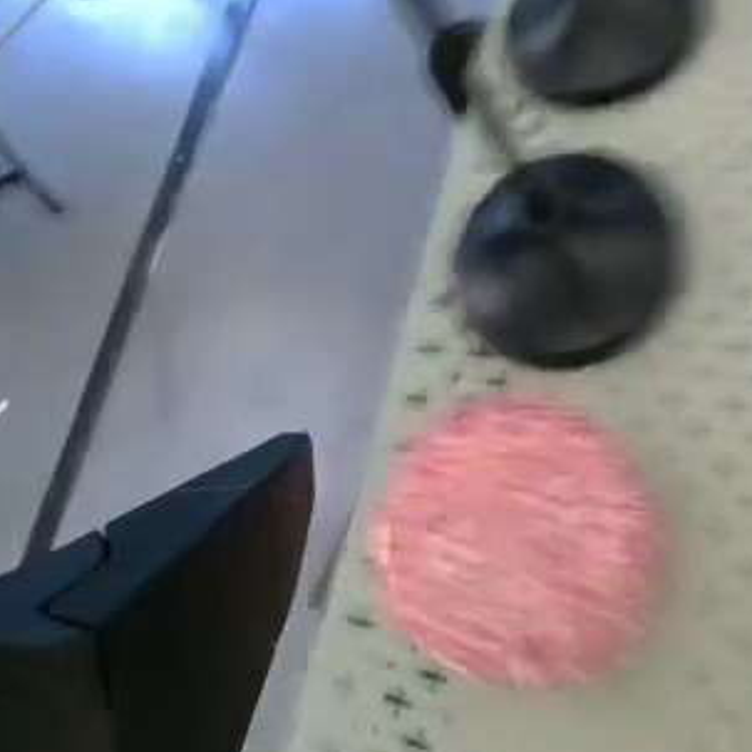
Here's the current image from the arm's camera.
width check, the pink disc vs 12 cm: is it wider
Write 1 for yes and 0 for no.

0

